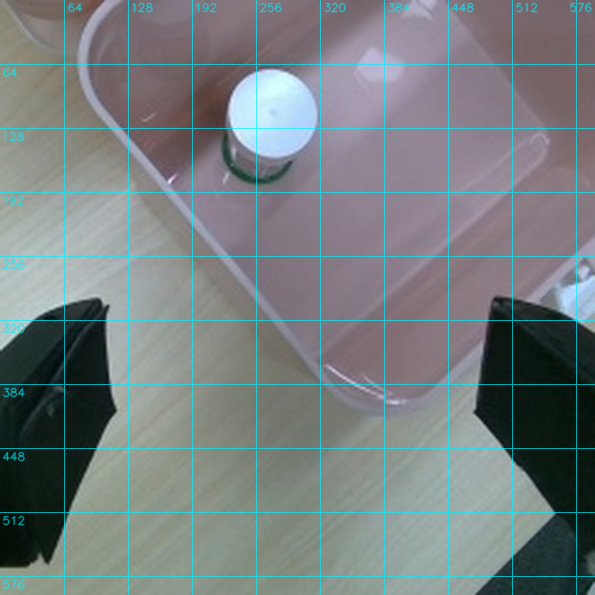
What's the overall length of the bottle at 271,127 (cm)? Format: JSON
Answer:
{"answer_cm": 5.8}
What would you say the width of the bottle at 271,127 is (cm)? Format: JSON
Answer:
{"answer_cm": 3.8}
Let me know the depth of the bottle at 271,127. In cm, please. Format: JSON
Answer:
{"answer_cm": 23.7}
